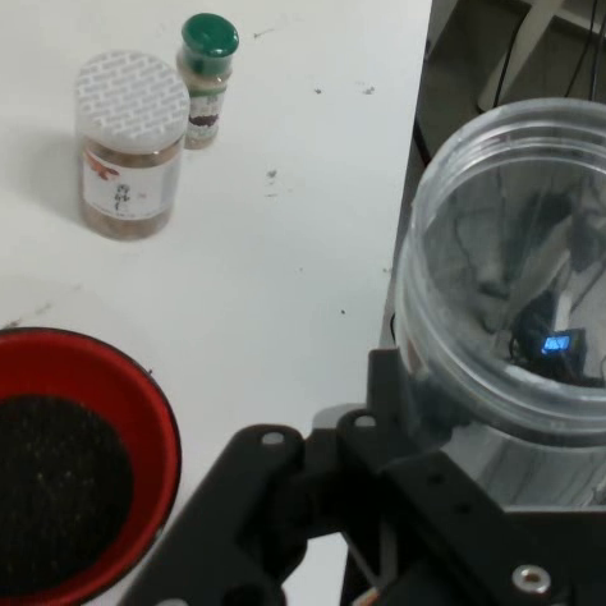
### Edge to edge, how wide is the white lid? Measure in millimetres. Number only.
61

